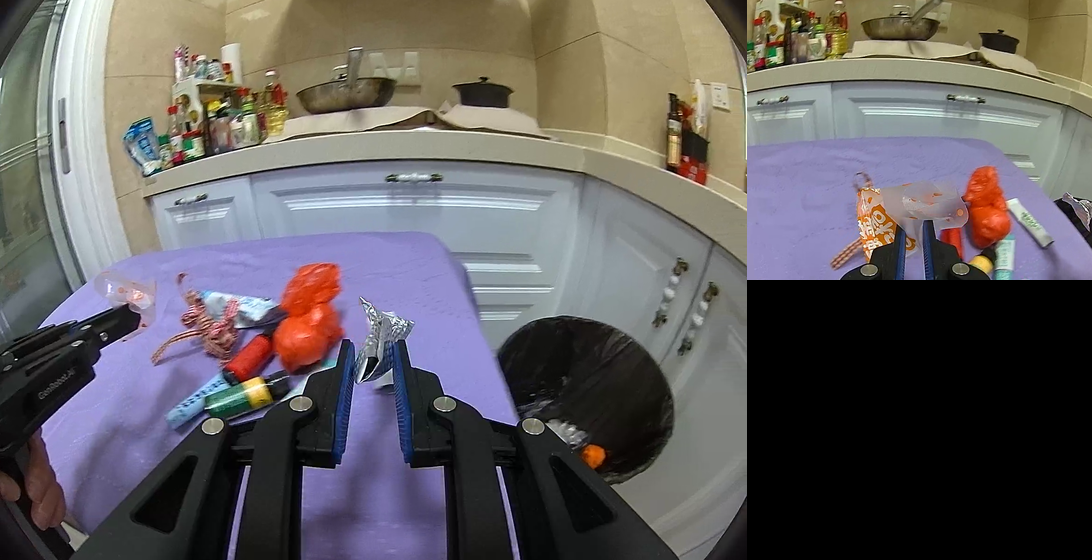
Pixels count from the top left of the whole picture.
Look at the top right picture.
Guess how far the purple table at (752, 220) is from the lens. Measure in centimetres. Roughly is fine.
Approx. 21 centimetres
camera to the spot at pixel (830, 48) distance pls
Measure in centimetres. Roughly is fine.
Approx. 80 centimetres
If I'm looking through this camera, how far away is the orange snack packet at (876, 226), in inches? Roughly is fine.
Approx. 5 inches
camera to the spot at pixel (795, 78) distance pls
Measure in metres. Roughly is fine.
Approx. 0.55 metres
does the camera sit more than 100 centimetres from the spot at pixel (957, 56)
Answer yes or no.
No
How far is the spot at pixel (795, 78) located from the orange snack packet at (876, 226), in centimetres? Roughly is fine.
Approx. 59 centimetres
